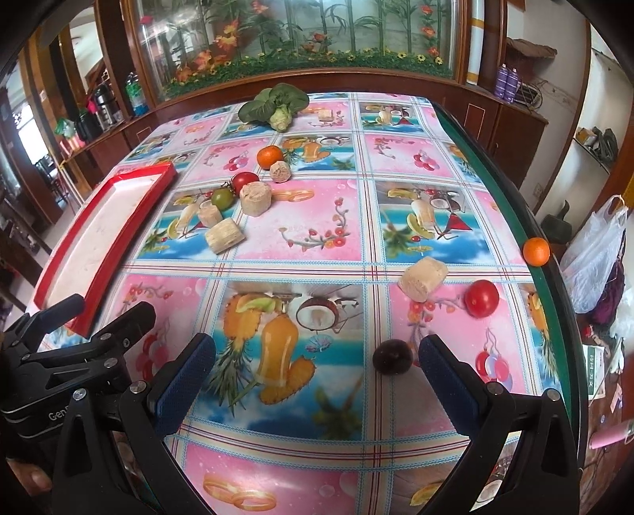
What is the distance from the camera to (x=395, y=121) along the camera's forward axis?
40.7 cm

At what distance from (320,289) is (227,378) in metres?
0.104

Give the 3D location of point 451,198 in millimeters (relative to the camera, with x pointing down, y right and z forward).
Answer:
(-82, 170, 261)

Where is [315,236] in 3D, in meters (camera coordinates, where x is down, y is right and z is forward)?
(-0.028, 0.001, 0.237)

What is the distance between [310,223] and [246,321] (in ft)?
0.388

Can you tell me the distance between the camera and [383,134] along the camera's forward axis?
14.60 inches

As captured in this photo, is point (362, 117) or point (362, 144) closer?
point (362, 144)

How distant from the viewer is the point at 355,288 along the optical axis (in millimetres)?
200

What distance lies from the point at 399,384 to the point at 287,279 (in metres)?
0.126

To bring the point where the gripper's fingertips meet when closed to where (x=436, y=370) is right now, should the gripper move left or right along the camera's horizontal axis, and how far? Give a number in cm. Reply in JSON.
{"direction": "right", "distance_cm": 5.0}

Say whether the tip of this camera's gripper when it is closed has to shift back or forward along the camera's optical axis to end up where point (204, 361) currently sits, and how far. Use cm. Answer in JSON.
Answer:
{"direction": "back", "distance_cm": 3.7}

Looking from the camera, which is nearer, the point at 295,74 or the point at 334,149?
the point at 334,149

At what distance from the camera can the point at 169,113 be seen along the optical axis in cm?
106.3

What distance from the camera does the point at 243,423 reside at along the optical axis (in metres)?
0.138

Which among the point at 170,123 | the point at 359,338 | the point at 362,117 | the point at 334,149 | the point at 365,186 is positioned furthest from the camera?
the point at 170,123

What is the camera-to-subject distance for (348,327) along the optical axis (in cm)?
18.0

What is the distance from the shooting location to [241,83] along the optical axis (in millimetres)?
964

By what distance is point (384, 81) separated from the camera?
931 mm

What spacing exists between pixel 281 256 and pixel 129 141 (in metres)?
1.575

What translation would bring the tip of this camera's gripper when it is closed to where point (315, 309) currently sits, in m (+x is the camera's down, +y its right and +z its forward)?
(-0.001, -0.001, 0.063)

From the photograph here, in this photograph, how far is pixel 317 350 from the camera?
0.171 meters

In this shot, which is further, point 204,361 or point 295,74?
point 295,74

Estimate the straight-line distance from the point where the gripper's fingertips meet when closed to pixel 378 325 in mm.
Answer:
70

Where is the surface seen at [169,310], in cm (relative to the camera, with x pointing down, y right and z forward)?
(4.3, -13.8, 19.8)

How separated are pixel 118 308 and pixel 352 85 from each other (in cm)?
129.3

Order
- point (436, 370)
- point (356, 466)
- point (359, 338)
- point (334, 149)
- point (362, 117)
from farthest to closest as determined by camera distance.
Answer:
point (362, 117), point (334, 149), point (359, 338), point (356, 466), point (436, 370)

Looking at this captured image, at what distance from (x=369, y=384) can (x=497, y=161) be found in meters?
1.501
